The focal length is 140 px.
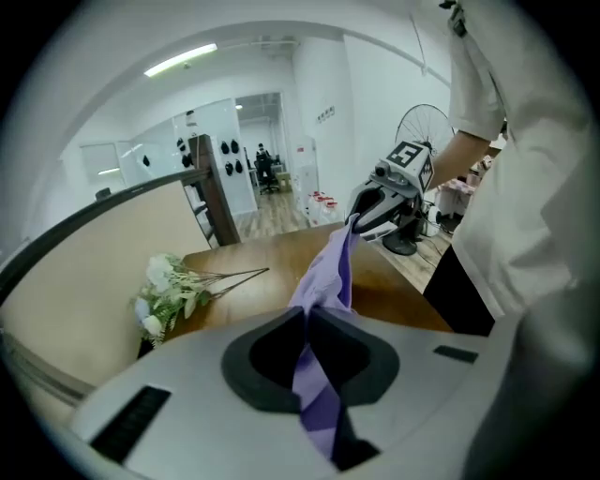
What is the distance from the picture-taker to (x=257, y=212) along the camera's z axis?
9.659 ft

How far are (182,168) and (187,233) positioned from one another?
3.00 metres

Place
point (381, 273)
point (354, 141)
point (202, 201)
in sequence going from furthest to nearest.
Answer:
point (354, 141)
point (202, 201)
point (381, 273)

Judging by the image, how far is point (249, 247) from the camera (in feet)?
1.44

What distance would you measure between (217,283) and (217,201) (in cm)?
98.4

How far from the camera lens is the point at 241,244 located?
17.97 inches

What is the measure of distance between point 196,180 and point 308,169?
1.72 meters

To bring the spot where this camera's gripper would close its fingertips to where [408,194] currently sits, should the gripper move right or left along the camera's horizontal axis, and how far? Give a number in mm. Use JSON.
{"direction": "right", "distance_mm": 162}

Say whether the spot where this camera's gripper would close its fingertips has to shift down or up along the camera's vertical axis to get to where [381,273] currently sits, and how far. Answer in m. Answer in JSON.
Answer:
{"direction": "down", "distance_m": 0.026}

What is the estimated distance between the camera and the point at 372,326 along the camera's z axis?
69mm

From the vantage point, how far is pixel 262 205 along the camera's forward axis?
3278mm

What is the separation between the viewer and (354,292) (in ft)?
0.87

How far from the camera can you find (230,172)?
252.0 centimetres

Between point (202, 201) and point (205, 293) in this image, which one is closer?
point (205, 293)

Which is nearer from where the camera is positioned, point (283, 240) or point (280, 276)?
point (280, 276)

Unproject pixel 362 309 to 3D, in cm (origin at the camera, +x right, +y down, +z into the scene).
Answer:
(10.6, 12.9, 22.9)

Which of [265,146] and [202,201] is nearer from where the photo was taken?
[202,201]

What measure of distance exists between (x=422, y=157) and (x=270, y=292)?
374mm

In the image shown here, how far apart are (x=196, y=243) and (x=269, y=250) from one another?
0.36m

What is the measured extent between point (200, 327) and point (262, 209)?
118.73 inches

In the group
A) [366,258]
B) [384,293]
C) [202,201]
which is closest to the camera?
[384,293]

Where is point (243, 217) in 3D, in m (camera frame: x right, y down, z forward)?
(-1.229, -0.419, 2.744)

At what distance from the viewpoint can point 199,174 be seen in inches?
29.58

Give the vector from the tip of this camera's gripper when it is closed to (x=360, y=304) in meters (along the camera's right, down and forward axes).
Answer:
(0.098, 0.069, 0.129)

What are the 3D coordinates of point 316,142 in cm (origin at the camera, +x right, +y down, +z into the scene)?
(19.0, -141.8, 186.3)

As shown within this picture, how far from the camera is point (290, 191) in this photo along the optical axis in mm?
4086

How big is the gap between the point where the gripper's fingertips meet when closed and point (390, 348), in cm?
6.8
